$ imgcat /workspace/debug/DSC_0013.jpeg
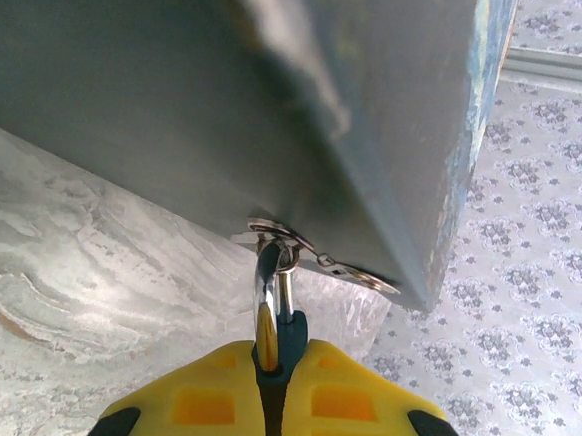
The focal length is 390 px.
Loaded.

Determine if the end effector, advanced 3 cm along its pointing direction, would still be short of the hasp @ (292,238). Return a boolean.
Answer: False
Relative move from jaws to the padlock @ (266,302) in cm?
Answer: left by 0.1, up by 2.0, back by 0.1
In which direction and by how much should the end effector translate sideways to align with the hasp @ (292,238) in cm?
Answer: right by 0.4
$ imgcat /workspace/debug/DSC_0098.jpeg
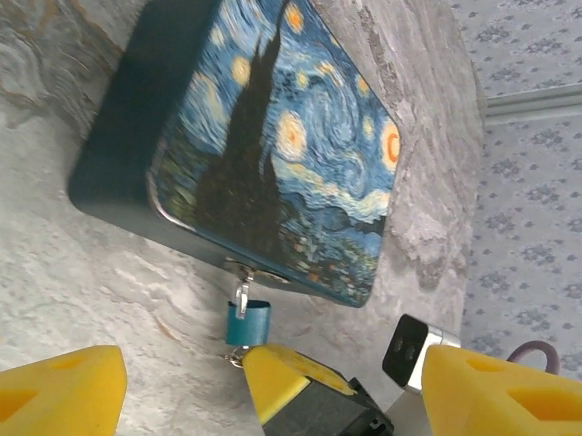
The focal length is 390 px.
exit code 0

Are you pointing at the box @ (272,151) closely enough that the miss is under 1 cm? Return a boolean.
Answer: False
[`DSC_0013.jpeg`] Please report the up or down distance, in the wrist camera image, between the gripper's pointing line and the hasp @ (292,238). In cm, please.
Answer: up by 2.8
